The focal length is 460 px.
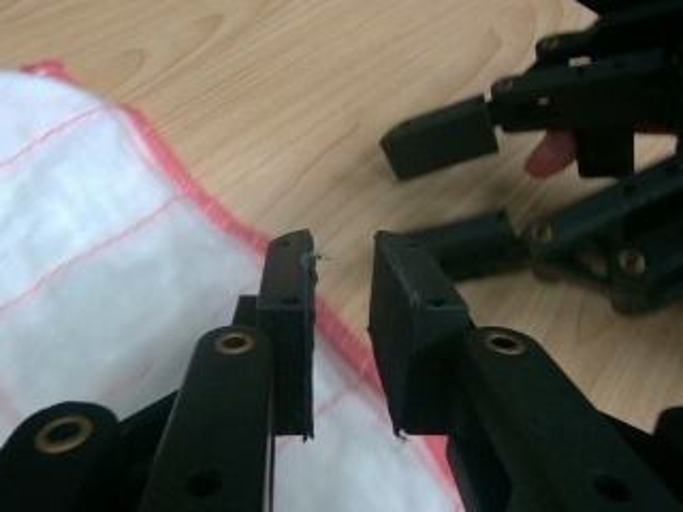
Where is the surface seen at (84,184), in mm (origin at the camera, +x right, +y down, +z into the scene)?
(-91, -25, 156)

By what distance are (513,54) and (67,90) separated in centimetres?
24.2

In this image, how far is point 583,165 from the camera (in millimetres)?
186

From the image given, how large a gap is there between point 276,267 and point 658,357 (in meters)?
0.181

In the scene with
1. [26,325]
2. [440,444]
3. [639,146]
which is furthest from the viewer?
[639,146]

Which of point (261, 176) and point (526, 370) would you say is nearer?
point (526, 370)

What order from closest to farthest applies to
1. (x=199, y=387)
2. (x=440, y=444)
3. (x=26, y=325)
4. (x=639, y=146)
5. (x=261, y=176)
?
(x=199, y=387) < (x=26, y=325) < (x=440, y=444) < (x=261, y=176) < (x=639, y=146)

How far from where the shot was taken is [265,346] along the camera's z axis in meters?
0.070

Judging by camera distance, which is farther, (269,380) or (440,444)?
(440,444)

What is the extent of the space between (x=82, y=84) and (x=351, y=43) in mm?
136

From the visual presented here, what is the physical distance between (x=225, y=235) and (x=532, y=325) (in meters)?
0.123

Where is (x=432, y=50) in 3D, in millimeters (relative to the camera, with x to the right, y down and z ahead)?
(50, -115, 264)

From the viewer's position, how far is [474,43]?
278 mm

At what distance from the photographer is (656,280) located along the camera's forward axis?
12.4cm

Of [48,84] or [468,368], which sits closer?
[468,368]

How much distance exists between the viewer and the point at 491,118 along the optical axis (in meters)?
0.178

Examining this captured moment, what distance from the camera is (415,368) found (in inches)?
3.11

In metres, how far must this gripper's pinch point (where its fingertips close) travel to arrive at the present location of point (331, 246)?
0.067

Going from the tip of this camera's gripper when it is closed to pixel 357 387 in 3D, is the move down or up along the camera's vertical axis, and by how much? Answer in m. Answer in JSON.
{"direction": "down", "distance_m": 0.036}

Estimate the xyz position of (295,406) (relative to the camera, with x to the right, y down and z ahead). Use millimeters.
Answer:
(-8, 25, 76)

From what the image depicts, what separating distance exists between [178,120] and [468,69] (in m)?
0.163

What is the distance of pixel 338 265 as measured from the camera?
17.7 cm

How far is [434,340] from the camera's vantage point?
0.078m

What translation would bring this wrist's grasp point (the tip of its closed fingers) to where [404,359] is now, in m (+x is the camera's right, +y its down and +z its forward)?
(0.012, 0.010, -0.033)

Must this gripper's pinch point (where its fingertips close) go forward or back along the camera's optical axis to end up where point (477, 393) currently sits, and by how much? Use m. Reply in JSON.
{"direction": "back", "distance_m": 0.046}

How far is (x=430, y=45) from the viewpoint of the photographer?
0.870ft

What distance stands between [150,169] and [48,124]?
0.039 m
